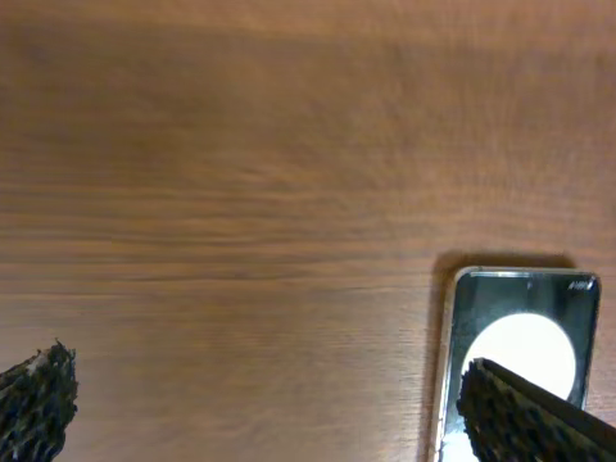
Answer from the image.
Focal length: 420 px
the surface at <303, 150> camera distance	16.9 centimetres
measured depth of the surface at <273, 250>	17.0 centimetres
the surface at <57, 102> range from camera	14.9 centimetres
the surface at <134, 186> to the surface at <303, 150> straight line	6.8 centimetres
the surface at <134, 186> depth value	15.7 centimetres
